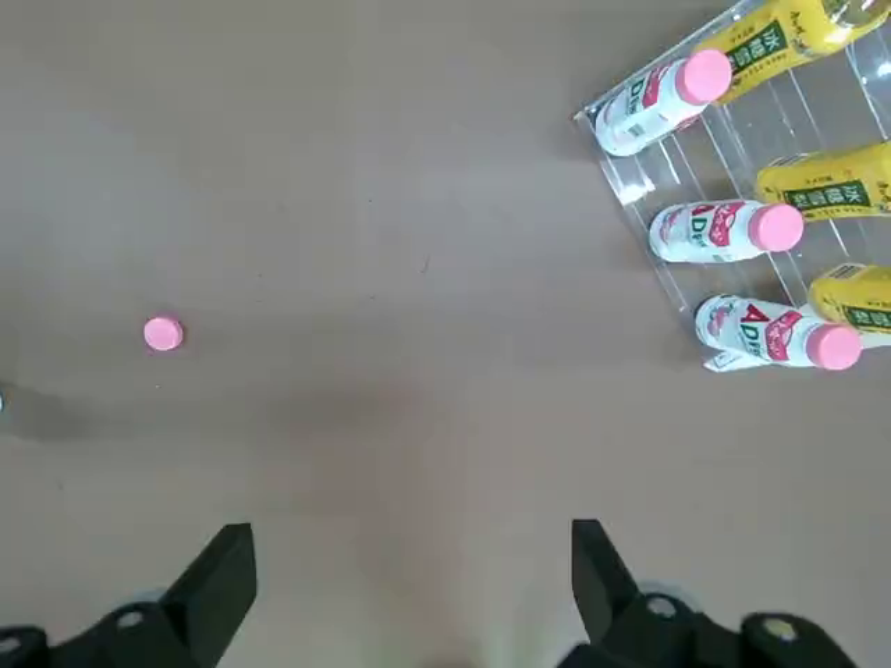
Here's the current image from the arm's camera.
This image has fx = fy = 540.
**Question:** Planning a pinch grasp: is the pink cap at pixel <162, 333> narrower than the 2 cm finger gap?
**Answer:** No.

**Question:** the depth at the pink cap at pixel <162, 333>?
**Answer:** Approx. 61.8 cm.

